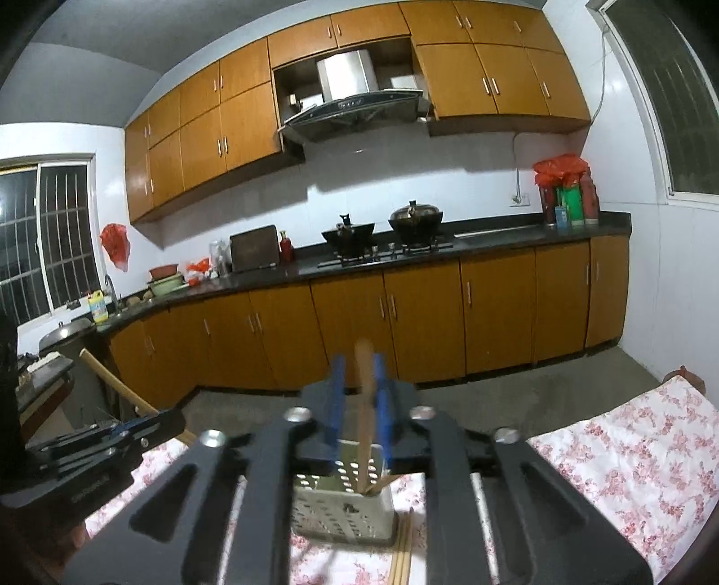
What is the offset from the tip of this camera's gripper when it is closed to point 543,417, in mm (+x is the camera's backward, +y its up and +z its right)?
(-855, -542, 870)

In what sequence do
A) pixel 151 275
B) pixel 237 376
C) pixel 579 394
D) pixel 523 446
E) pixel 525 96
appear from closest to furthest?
1. pixel 523 446
2. pixel 579 394
3. pixel 525 96
4. pixel 237 376
5. pixel 151 275

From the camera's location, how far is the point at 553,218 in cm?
145.6

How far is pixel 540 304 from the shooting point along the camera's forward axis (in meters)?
1.232

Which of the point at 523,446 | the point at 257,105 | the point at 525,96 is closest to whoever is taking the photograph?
the point at 523,446

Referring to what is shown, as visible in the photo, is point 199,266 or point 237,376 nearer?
point 237,376

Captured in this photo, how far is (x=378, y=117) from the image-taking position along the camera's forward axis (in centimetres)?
144.8

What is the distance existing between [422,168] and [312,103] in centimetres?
93.5

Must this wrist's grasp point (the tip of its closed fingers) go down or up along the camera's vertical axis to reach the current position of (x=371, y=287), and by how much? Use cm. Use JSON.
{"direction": "up", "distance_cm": 6.6}

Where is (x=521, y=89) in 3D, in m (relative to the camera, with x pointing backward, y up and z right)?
(-1.085, 1.213, 0.976)

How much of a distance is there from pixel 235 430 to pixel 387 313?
3.649ft

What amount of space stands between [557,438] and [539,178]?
1790 mm

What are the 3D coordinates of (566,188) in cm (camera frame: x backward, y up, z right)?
(-132.0, 68.2, 135.8)

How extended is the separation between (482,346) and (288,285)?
1088mm

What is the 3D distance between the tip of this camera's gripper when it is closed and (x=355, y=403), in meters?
1.482

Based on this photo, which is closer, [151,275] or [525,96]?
[525,96]

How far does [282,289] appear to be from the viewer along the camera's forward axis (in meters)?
1.437

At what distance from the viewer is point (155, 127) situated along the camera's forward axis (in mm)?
1490

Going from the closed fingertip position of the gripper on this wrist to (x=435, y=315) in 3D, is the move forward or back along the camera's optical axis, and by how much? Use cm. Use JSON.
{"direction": "forward", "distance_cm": 122.1}

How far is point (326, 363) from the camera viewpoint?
1526 mm

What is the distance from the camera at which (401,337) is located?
1.412m

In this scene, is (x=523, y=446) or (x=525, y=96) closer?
(x=523, y=446)

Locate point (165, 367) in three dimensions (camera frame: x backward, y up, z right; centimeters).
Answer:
(-151.0, -50.7, -131.9)

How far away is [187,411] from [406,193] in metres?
2.154

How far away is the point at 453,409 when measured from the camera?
125.7 centimetres

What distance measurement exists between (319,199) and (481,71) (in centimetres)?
140.0

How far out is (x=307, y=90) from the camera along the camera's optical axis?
5.283 ft
